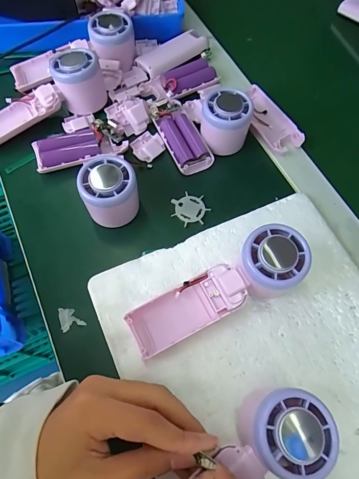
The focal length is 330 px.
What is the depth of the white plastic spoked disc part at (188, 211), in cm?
36.0
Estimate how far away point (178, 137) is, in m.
0.387
